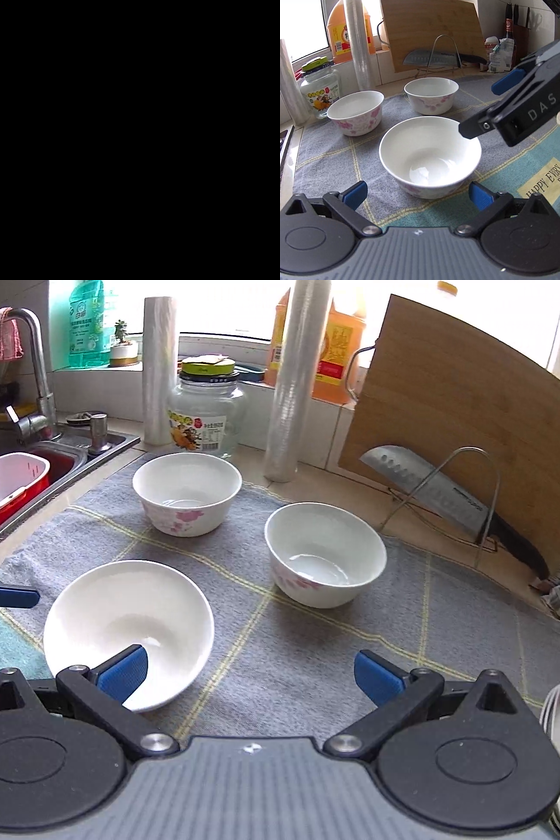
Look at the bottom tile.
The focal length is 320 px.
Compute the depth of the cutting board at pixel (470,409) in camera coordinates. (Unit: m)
0.306
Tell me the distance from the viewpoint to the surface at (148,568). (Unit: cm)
21.7
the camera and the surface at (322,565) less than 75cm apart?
Yep.
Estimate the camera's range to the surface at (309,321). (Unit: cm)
29.1
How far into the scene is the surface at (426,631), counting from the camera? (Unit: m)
0.288
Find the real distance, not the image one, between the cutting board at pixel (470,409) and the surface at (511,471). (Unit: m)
0.090
